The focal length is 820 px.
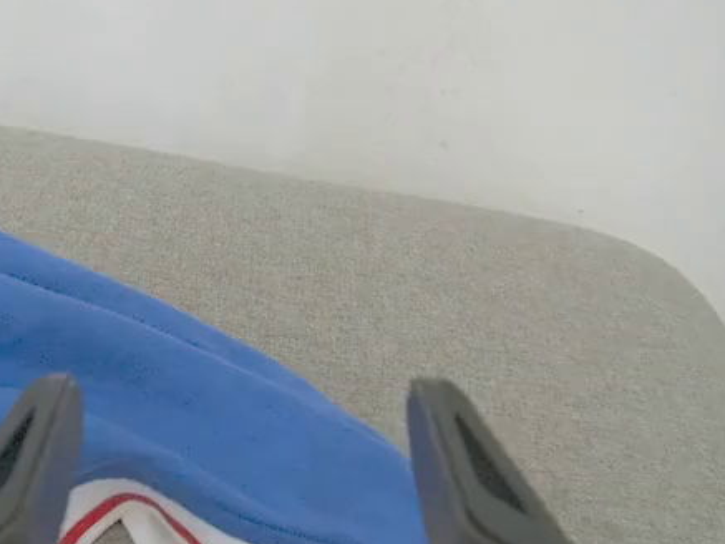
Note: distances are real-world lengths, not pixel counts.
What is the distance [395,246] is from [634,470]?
168mm

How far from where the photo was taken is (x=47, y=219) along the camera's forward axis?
37.7 centimetres

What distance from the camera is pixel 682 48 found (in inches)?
22.10

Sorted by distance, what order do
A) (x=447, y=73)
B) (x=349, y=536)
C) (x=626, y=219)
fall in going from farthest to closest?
(x=626, y=219), (x=447, y=73), (x=349, y=536)

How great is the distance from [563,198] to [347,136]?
0.164 meters

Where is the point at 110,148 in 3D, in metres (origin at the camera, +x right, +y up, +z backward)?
(-0.148, 0.073, -0.475)

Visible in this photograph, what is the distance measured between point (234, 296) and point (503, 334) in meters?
0.132

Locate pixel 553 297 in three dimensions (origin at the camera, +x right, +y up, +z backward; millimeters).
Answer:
(99, -14, -447)

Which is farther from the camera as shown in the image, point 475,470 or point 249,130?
point 249,130

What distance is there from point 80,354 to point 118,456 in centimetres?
4.6

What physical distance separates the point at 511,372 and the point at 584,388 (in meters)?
0.035

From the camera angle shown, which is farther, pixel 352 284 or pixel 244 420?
pixel 352 284

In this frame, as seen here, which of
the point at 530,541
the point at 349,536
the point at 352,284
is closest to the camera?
the point at 530,541

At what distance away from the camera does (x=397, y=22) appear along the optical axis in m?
0.540

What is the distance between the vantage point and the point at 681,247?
2.140 ft

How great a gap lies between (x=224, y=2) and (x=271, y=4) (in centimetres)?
2.9

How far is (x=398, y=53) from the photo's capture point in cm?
55.3

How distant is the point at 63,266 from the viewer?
0.296 metres

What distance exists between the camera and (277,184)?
484 millimetres

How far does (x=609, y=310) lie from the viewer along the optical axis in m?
0.452

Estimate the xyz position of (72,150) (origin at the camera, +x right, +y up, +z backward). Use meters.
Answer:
(-0.167, 0.071, -0.460)

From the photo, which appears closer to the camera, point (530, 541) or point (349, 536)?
point (530, 541)

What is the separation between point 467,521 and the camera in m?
0.089
